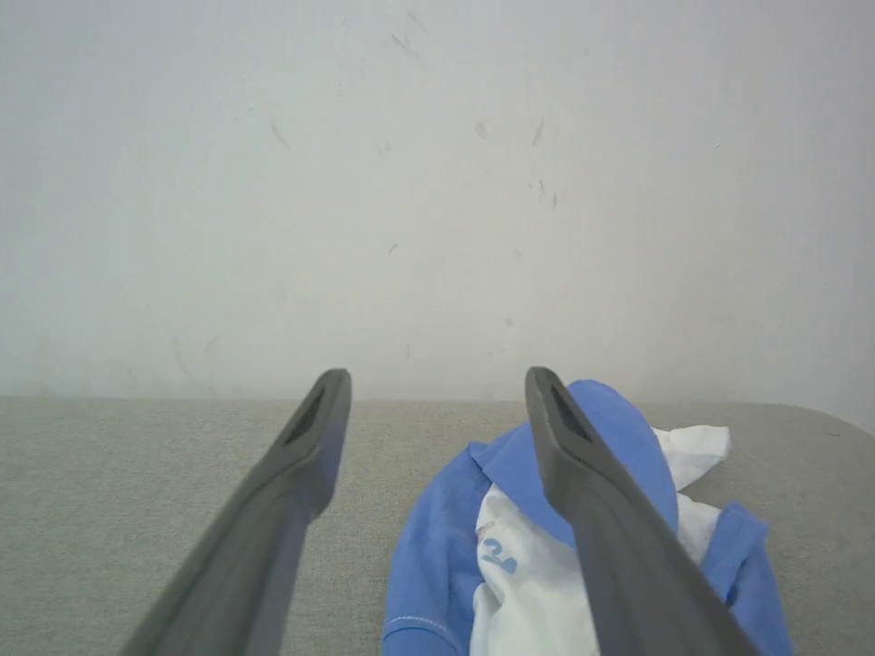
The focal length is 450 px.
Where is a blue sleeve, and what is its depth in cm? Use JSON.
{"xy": [435, 577], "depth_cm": 22.1}
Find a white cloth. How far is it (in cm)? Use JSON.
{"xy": [532, 611], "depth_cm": 19.2}
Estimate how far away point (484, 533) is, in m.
0.249
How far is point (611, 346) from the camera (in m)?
0.618
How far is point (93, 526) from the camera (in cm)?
24.9
